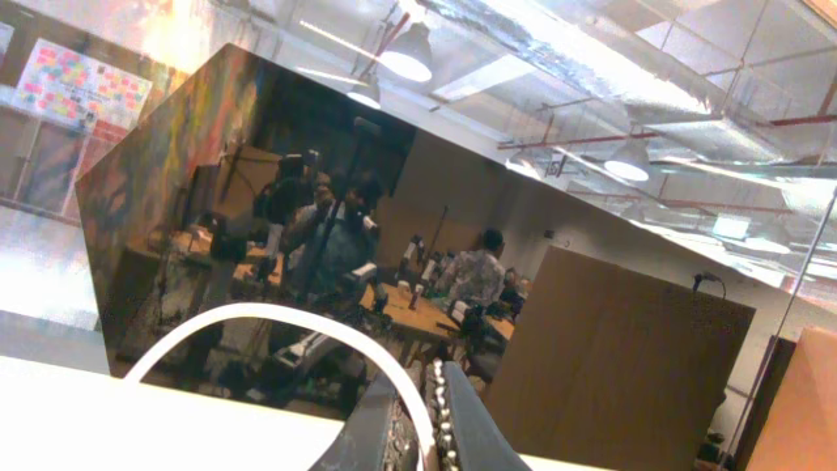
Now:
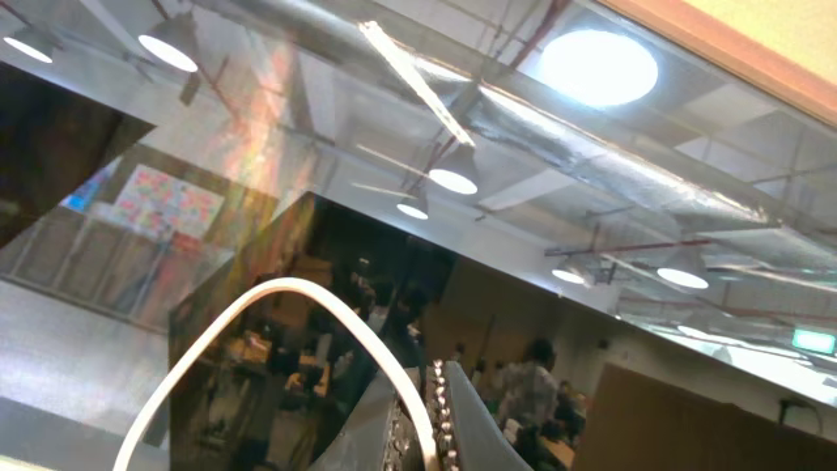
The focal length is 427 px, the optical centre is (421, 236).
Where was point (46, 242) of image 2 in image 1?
out of view
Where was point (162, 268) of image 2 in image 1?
[85, 158]
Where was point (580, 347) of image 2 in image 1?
[528, 235]
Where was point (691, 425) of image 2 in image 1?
[622, 303]
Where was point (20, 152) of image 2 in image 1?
out of view
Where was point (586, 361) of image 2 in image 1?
[532, 249]
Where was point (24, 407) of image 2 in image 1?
out of view
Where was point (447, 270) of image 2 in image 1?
[401, 161]
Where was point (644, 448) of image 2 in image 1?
[579, 324]
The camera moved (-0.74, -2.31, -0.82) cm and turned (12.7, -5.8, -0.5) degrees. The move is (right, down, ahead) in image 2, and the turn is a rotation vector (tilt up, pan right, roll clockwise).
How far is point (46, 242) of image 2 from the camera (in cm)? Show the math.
Match in image 1: out of view, so can't triangulate
Estimated depth ≈ 56.8 cm
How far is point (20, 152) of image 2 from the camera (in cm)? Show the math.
Match in image 1: out of view, so can't triangulate
Estimated depth ≈ 57.2 cm
